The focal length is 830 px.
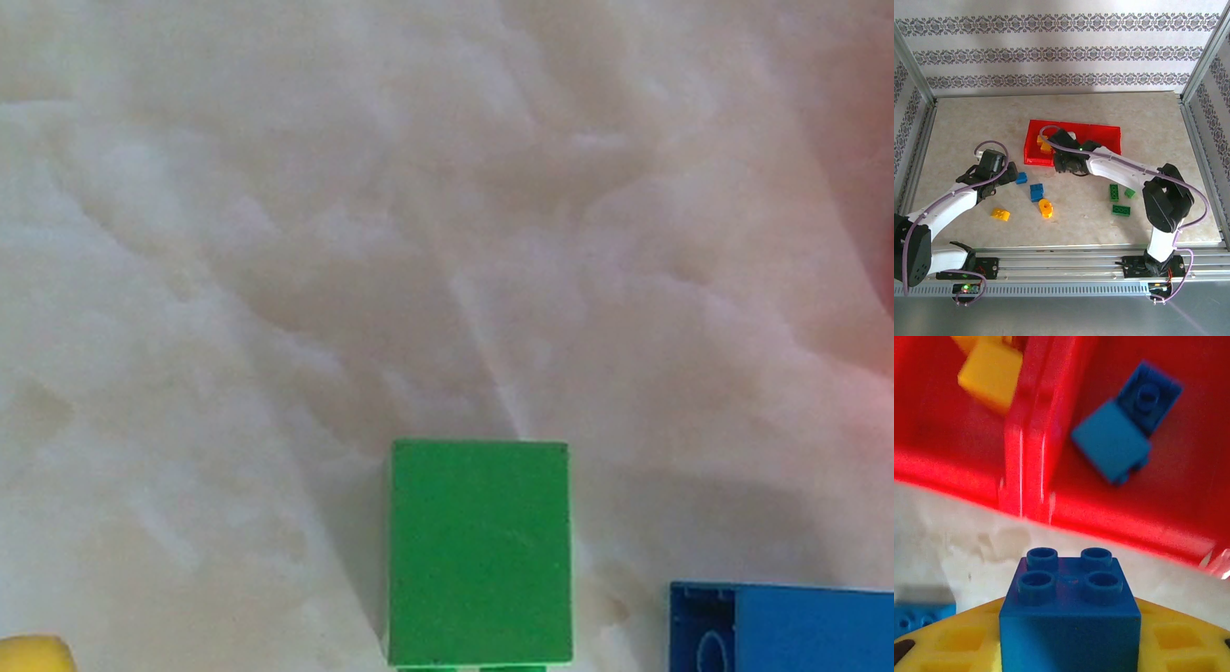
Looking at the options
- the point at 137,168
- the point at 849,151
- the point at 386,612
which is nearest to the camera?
the point at 386,612

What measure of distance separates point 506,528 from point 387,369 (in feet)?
0.167

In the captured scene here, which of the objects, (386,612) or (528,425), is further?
(528,425)

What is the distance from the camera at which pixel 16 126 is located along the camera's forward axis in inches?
7.20

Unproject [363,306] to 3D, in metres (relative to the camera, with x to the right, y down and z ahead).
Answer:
(-0.018, -0.006, 0.182)

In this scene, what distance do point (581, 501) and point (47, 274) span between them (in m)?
0.122

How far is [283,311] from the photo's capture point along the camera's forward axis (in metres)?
0.179

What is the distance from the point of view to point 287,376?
0.176 meters

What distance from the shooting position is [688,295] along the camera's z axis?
0.192 metres

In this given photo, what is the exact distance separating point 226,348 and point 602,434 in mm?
83

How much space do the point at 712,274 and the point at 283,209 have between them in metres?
0.100

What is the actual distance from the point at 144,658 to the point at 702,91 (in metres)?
0.181

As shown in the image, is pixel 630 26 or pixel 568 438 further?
pixel 630 26

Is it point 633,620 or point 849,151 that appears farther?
point 849,151

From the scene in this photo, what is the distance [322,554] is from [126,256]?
7.5 centimetres

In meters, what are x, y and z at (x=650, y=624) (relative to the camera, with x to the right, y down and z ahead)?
(0.043, 0.062, 0.171)

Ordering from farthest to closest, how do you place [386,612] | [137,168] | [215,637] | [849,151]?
1. [849,151]
2. [137,168]
3. [215,637]
4. [386,612]

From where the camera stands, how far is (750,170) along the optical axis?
7.98 inches

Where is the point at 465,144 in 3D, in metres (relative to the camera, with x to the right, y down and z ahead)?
(0.005, -0.044, 0.195)

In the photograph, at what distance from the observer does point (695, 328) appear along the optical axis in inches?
7.47

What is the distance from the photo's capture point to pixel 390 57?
0.198m

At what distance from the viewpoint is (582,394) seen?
0.182m

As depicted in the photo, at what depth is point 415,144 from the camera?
0.634 ft
